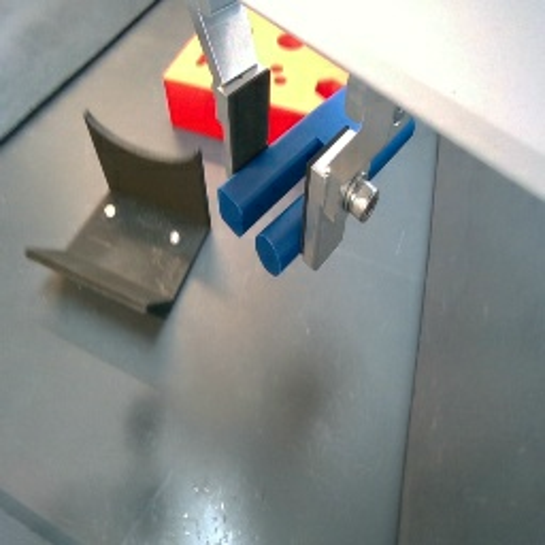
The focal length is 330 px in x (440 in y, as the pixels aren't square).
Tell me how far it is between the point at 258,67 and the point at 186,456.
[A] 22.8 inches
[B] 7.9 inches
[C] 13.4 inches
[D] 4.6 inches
B
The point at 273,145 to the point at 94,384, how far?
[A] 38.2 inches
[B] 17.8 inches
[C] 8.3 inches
C
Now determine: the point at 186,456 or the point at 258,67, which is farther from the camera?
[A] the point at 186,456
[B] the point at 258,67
A
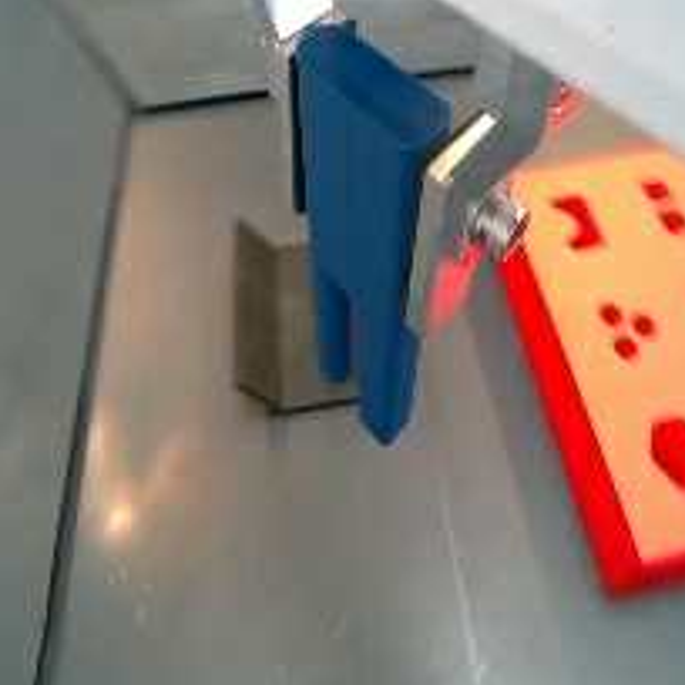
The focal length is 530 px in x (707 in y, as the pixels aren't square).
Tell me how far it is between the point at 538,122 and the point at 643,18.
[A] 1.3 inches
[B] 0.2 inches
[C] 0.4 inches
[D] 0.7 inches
A
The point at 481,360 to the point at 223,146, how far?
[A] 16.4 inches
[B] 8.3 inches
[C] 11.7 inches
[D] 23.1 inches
C
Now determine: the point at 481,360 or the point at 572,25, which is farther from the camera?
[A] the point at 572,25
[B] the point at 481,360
B
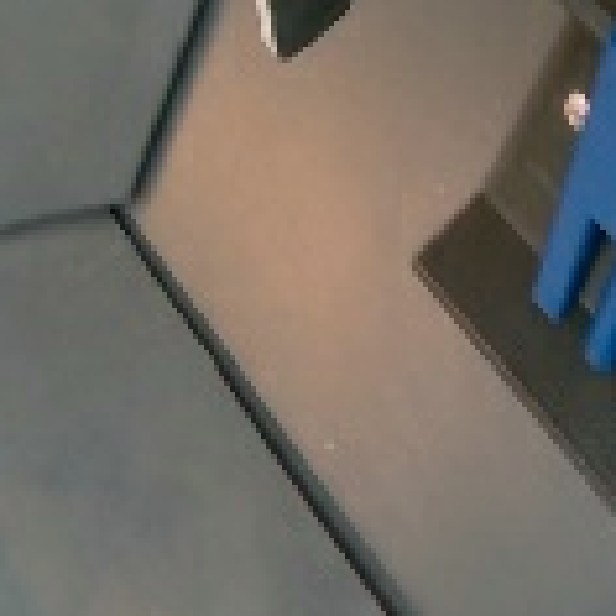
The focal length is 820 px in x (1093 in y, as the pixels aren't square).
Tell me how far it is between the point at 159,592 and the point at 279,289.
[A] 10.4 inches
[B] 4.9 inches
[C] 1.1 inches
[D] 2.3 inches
B
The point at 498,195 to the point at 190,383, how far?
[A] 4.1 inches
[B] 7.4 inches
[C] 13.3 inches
B
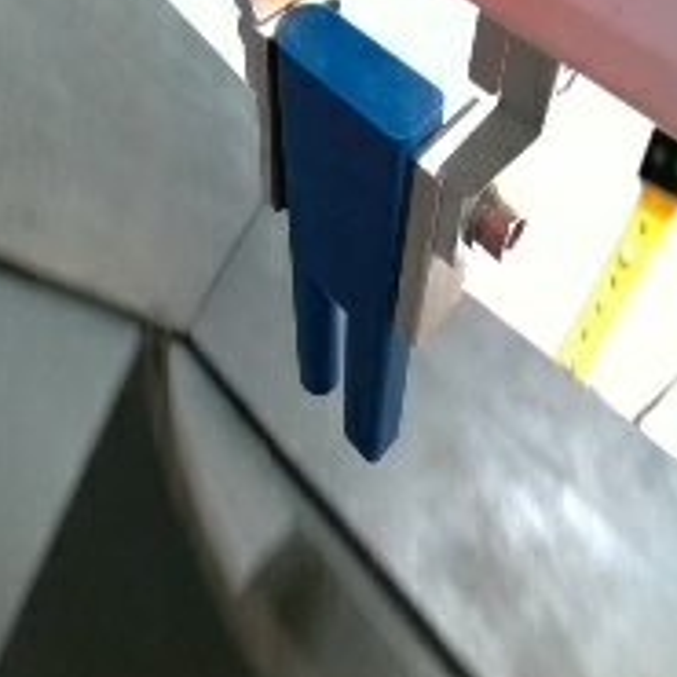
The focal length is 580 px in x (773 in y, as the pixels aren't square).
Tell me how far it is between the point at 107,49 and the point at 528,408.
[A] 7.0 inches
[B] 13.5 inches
B
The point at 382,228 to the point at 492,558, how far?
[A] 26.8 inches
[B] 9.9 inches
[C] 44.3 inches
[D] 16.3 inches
B
